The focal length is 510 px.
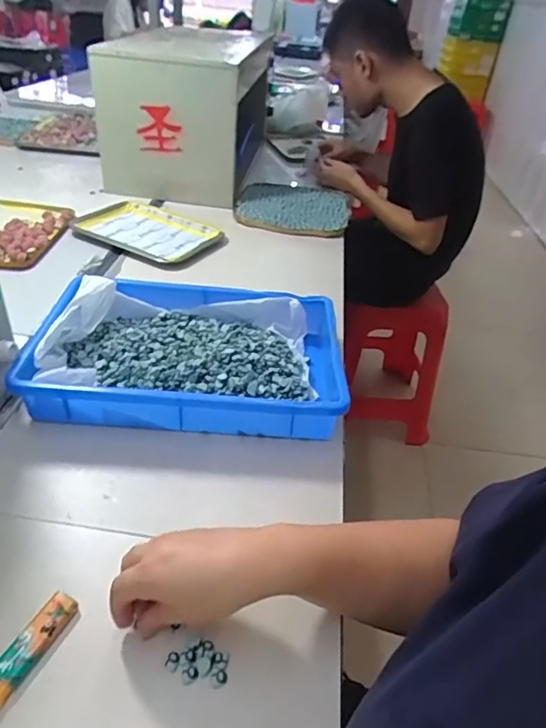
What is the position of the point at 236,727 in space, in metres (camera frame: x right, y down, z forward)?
(-0.025, 0.250, 0.348)

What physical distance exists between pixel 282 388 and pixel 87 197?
2.693 ft

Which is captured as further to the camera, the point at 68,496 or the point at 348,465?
the point at 348,465

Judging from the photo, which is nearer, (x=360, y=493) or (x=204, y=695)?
(x=204, y=695)

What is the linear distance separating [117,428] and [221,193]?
783 mm

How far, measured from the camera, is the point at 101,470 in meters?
0.519

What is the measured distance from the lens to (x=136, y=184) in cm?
124.4

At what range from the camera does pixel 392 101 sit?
50.83 inches

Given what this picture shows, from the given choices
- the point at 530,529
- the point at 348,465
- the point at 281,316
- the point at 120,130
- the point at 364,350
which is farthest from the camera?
the point at 364,350

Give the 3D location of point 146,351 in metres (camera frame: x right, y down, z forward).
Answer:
(-0.159, -0.015, 0.636)

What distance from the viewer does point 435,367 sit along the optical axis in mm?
1584

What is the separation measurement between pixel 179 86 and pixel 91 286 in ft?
1.750

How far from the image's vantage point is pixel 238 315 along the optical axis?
73.0cm

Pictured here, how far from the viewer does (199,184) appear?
1179mm

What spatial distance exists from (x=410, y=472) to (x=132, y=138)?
1337 millimetres

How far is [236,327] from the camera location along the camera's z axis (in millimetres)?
697

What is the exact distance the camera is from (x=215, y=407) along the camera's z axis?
537 millimetres

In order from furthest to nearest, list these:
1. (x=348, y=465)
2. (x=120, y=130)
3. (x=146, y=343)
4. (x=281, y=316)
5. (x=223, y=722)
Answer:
(x=348, y=465) > (x=120, y=130) > (x=281, y=316) > (x=146, y=343) > (x=223, y=722)

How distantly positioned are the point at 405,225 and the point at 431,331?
41.0 cm

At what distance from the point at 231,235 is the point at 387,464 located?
3.376ft

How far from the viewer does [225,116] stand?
3.361 feet

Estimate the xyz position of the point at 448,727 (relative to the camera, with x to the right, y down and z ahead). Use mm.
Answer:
(84, 173, 241)

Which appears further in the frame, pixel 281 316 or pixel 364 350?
pixel 364 350
